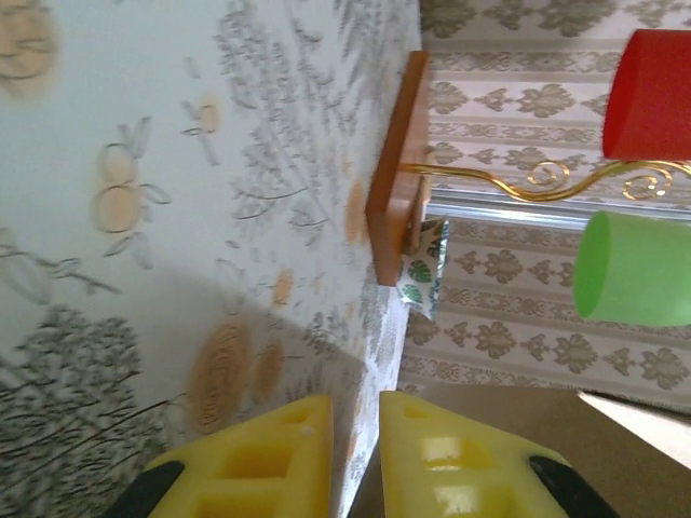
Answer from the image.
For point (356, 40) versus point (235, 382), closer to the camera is point (235, 382).
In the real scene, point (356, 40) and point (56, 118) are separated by 211 mm, point to point.
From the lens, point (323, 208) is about 233 mm away.
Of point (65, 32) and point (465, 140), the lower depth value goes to point (65, 32).
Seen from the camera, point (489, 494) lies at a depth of 59 mm.
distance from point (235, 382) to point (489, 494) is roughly 122 mm
